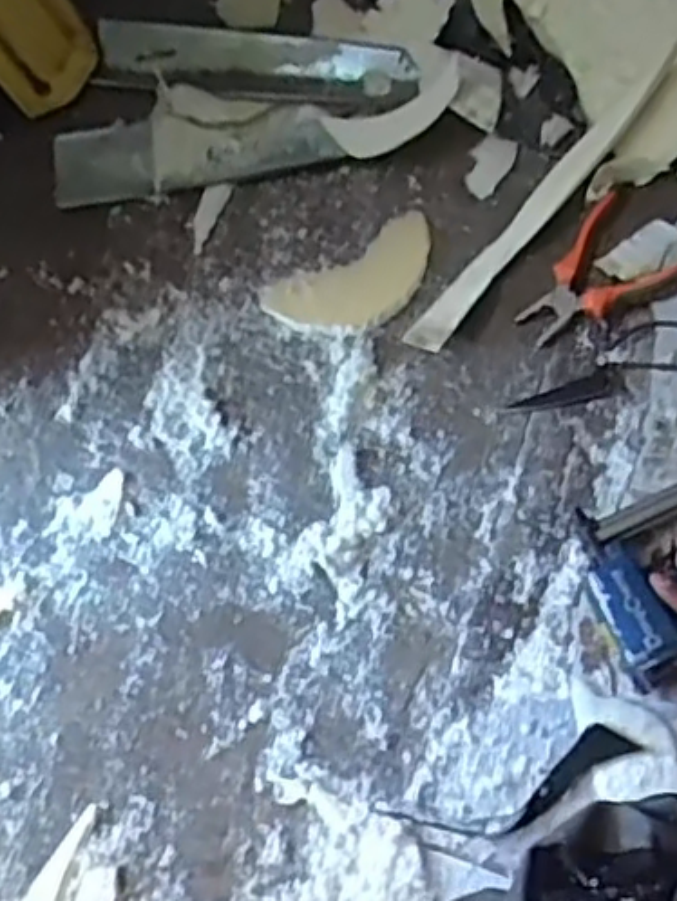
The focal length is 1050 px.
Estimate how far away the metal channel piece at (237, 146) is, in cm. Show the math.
Endpoints: (92, 82), (419, 82)
Physical size ≈ 30.7 cm
Apparent size = 419 - 92 = 327 px
Distance from the camera = focal length · physical size / apparent size = 1050 · 30.7 / 327 = 98.6 cm
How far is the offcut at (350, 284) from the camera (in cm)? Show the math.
Endpoints: (266, 313), (429, 227)
Physical size ≈ 16.2 cm
Apparent size = √((429 - 266)² + (313 - 227)²) = 184 px
Distance from the camera = focal length · physical size / apparent size = 1050 · 16.2 / 184 = 92.4 cm
